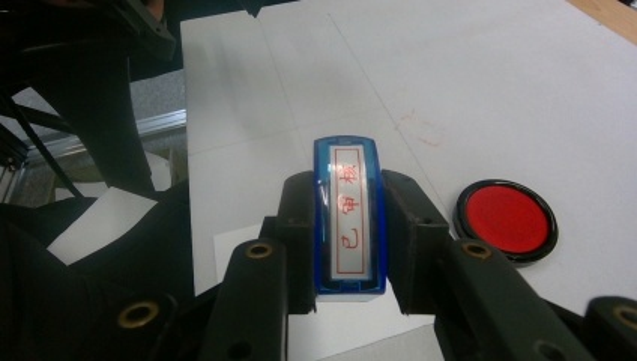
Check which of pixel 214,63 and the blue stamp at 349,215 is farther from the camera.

pixel 214,63

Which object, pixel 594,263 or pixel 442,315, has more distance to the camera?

pixel 594,263

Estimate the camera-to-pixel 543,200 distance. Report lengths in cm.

23.9

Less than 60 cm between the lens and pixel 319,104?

yes

